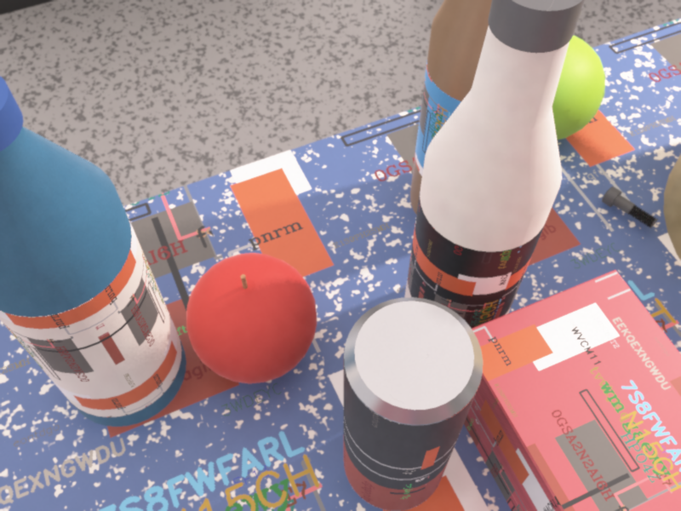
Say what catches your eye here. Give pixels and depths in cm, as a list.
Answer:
- can [406,399]: 25.5 cm
- bottle [494,166]: 28.0 cm

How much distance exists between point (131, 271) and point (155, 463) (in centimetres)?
12.8

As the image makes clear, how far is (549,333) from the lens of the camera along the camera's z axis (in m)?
0.35

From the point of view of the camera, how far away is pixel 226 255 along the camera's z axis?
0.45 meters

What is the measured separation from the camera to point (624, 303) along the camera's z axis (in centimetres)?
35.6

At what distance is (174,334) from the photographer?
38.2cm

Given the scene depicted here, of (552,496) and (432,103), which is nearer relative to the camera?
(552,496)

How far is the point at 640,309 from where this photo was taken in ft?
1.16

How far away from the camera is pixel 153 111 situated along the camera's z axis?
1401mm

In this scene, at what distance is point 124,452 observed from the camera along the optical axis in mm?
381

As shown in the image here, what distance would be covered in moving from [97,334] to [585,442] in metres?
0.22

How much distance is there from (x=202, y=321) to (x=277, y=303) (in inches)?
1.58

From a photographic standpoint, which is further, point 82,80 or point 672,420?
point 82,80

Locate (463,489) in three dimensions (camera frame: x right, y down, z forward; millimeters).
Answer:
(65, 123, 369)

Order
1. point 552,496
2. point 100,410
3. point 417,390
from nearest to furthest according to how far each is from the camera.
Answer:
point 417,390 → point 552,496 → point 100,410

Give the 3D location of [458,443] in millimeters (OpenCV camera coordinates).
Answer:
(64, 102, 383)

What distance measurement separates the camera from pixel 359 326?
273mm

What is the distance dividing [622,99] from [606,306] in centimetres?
23.6
